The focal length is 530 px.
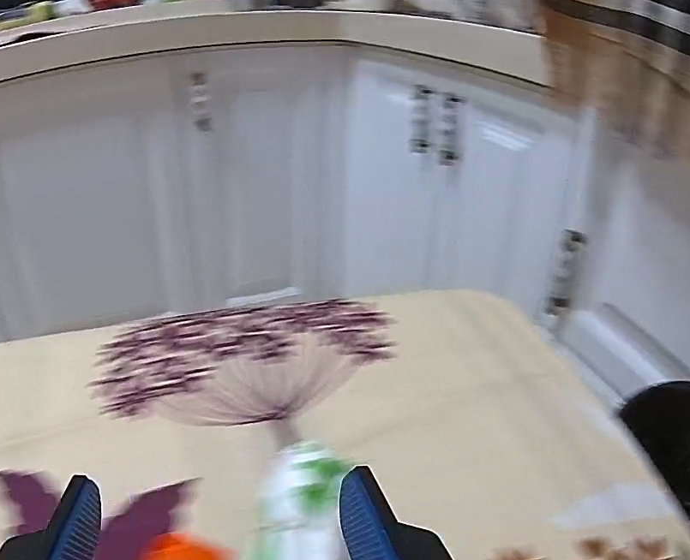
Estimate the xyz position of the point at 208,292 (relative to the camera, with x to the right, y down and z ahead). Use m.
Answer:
(-0.303, 0.026, 1.148)

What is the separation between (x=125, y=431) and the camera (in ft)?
0.745

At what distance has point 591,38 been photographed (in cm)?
48.2

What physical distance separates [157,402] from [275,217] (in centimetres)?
90.8

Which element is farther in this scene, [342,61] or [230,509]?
[342,61]

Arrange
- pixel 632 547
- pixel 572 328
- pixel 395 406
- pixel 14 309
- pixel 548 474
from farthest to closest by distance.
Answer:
pixel 14 309
pixel 572 328
pixel 395 406
pixel 548 474
pixel 632 547

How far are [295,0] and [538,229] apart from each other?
958mm

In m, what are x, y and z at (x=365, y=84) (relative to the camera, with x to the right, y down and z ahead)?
(0.055, -0.386, 0.996)

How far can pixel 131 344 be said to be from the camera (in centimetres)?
28.4

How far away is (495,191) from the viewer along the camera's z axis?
0.754m

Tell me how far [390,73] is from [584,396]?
30.70 inches

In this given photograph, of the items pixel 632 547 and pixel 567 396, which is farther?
pixel 567 396

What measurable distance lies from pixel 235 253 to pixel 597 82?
2.740 ft

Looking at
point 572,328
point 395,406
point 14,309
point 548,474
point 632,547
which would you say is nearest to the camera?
point 632,547

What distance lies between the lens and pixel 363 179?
109.4 centimetres

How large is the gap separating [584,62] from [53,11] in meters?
1.324

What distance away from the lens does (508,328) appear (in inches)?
12.80

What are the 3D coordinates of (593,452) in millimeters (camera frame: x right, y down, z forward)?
(130, 80, 236)

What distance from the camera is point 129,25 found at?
0.784 m

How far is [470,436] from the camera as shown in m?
0.242

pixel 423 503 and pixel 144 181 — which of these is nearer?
pixel 423 503

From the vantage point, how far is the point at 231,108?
3.170ft

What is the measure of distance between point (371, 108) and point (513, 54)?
419 mm
